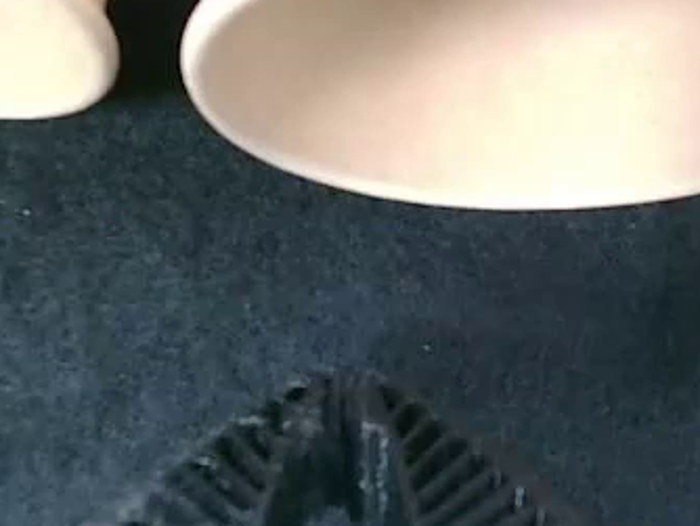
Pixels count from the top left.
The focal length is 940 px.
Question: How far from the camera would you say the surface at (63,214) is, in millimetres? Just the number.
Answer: 170

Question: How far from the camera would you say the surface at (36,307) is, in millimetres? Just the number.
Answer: 168

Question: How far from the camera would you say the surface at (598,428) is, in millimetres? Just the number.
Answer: 162

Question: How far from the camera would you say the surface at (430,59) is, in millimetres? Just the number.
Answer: 150

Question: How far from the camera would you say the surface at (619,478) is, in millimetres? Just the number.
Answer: 161

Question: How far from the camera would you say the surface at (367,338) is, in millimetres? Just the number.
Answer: 165

